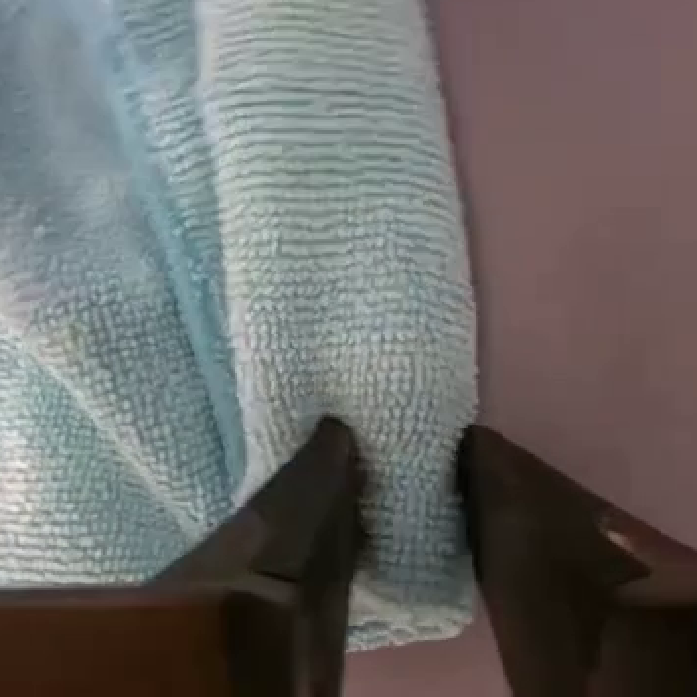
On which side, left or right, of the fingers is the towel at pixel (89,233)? left
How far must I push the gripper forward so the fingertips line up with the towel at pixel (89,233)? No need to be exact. roughly 1 cm
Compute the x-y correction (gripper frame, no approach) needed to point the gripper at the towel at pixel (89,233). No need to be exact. left by 5 cm and up by 4 cm
